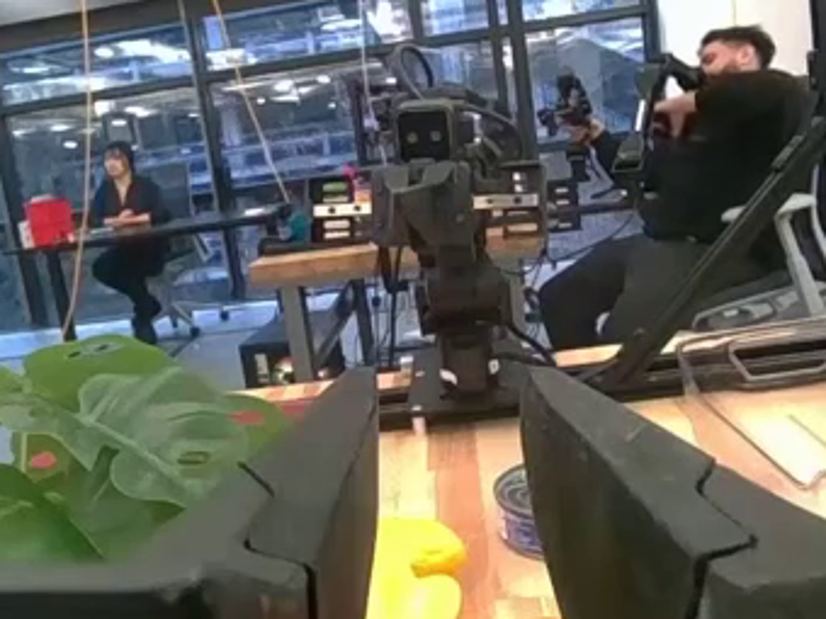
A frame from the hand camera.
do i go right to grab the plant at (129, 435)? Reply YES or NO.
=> NO
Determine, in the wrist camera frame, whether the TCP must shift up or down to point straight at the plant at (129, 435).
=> For the fingers to point right at the plant at (129, 435), the wrist-cam view says move down.
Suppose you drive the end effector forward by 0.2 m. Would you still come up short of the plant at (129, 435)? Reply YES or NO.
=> NO
